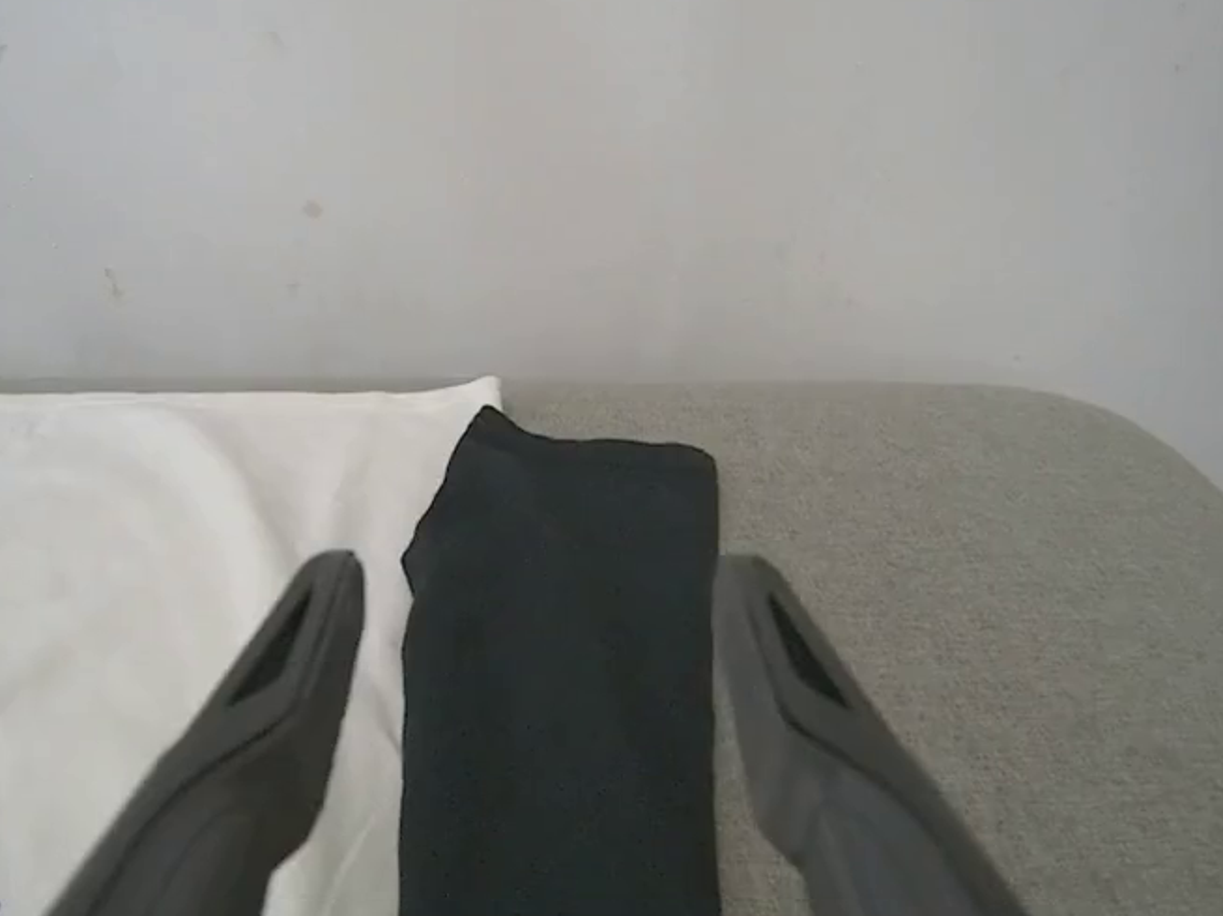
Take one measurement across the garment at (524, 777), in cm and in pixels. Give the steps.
Actual span ≈ 8.0 cm
Opposite edges: (404, 771), (711, 787)
Span in pixels = sqrt((711 - 404)^2 + (787 - 771)^2) = 307 px
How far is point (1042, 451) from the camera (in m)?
0.425
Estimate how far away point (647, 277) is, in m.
0.553
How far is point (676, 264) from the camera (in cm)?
54.9
